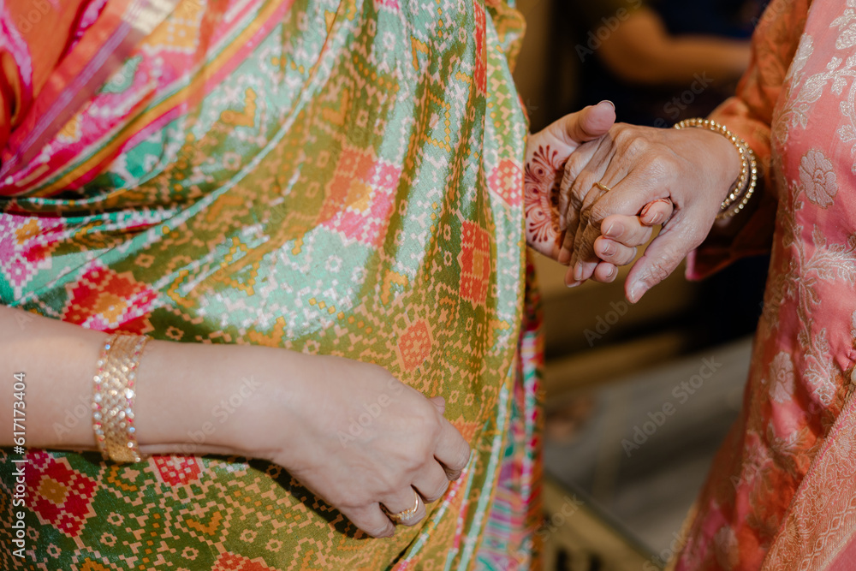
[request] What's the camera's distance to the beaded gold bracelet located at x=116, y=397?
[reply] 39.9 centimeters
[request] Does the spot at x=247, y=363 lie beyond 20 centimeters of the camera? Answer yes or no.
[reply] Yes
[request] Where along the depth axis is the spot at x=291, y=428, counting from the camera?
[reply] 41.5 centimeters
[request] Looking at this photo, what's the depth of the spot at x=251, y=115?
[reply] 41.3 centimeters
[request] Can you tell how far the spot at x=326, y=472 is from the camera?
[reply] 43.2 centimeters
